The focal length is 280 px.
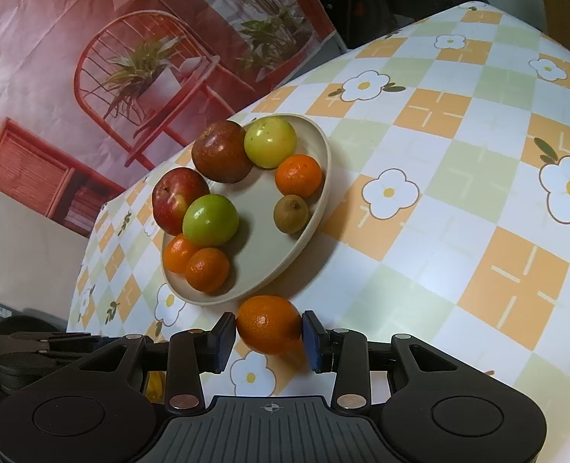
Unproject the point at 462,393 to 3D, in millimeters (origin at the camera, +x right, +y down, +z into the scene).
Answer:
(45, 39, 52)

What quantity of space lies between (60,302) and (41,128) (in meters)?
0.902

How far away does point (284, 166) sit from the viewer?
21.8 cm

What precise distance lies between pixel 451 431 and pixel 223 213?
214 millimetres

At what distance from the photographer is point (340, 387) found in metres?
0.063

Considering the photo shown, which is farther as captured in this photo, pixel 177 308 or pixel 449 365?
pixel 177 308

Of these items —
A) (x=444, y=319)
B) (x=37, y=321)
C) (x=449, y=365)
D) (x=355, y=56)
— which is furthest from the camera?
(x=37, y=321)

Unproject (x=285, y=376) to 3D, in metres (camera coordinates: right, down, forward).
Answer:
(0.002, 0.096, 0.171)

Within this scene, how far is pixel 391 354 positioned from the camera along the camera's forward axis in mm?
85

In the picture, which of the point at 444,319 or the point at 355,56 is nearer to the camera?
the point at 444,319

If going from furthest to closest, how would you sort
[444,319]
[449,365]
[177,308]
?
1. [177,308]
2. [444,319]
3. [449,365]

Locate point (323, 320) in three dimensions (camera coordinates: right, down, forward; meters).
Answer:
(0.025, 0.057, 0.177)

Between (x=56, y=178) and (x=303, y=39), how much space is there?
99.9cm

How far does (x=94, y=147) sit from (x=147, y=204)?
480 mm

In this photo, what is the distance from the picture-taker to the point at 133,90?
0.686 m

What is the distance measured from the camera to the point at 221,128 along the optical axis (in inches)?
10.08

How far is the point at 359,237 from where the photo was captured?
0.621 feet

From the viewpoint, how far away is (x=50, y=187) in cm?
63.2

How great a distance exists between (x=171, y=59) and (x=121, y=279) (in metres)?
0.705

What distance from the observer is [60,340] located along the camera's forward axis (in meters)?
0.178

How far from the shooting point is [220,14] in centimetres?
72.0

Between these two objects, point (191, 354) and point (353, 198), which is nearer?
point (191, 354)

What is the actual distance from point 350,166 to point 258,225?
9.3cm
